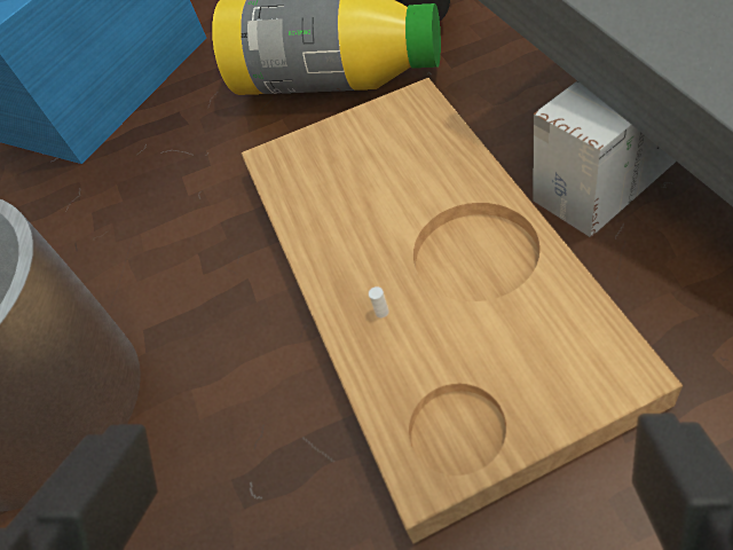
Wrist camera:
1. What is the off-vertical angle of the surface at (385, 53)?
About 11 degrees
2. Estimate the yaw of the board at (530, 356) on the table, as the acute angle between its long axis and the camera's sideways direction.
About 68 degrees
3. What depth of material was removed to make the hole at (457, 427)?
About 0.2 inches
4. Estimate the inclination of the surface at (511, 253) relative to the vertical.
About 90 degrees
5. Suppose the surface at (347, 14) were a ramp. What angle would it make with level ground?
About 28 degrees
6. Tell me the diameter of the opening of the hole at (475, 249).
About 1.9 inches
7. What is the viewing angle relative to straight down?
About 39 degrees
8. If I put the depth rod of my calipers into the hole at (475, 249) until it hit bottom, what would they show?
About 0.3 inches
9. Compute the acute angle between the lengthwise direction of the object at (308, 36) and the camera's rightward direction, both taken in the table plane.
About 9 degrees
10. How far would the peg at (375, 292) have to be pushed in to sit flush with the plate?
About 0.5 inches
